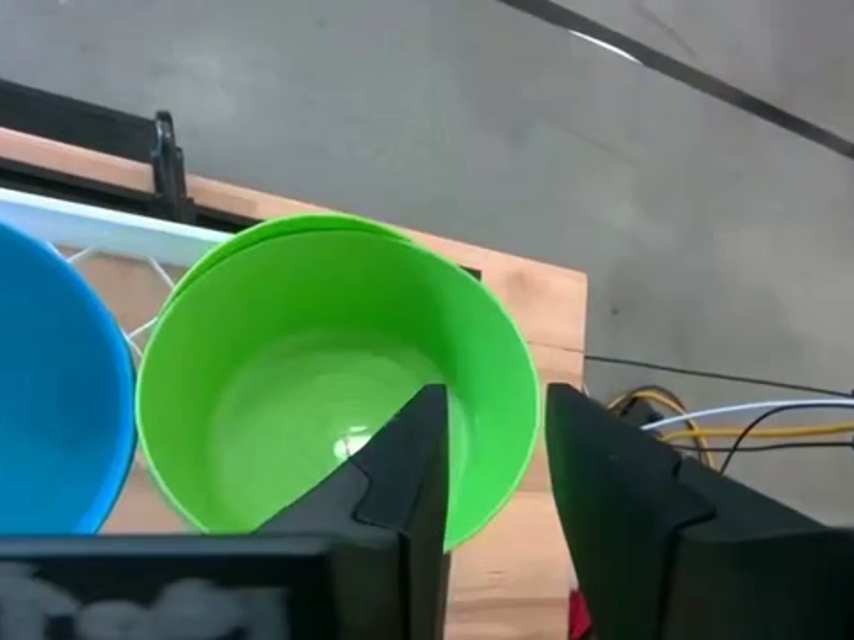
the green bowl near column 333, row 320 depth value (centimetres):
23
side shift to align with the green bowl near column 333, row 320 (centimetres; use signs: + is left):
6
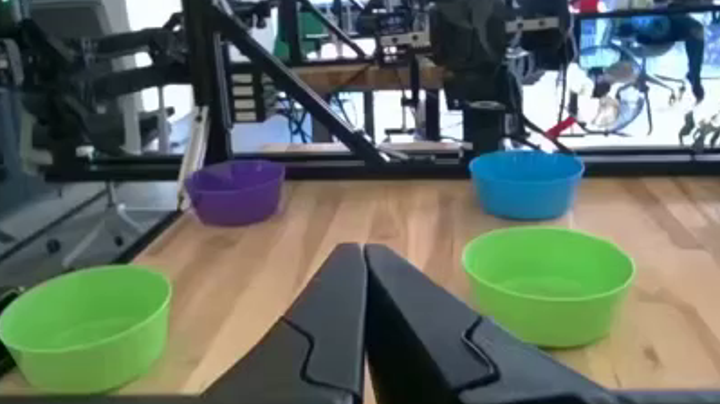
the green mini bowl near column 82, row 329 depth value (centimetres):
46
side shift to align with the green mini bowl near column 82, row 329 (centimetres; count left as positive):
20
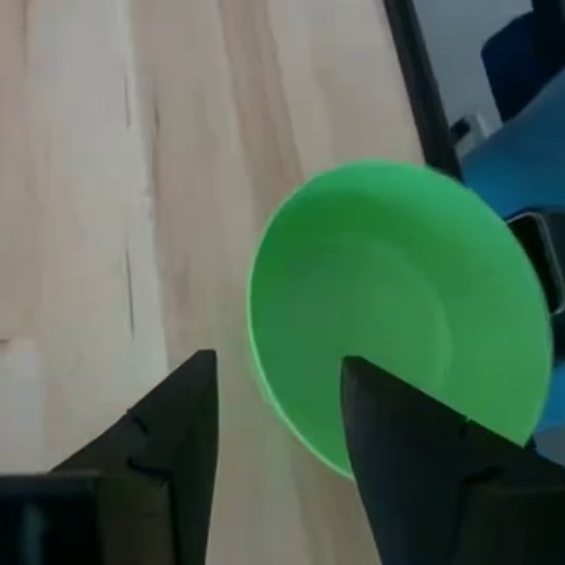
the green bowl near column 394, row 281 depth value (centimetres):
23
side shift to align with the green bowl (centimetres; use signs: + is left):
-6
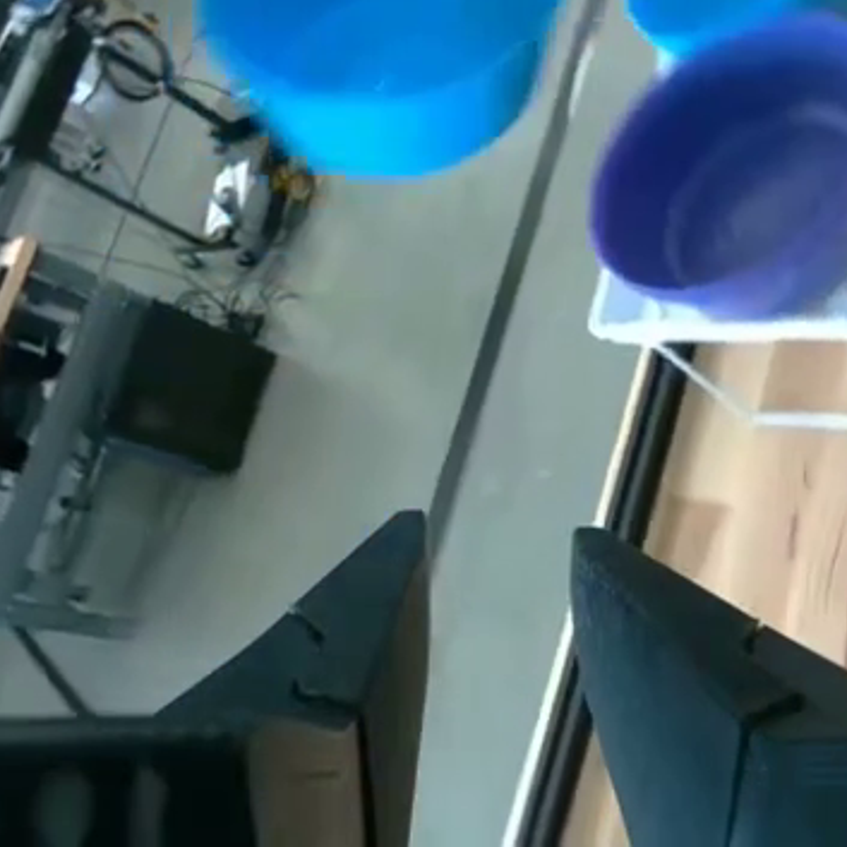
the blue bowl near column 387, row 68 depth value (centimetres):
25
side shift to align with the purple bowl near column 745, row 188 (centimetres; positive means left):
-13
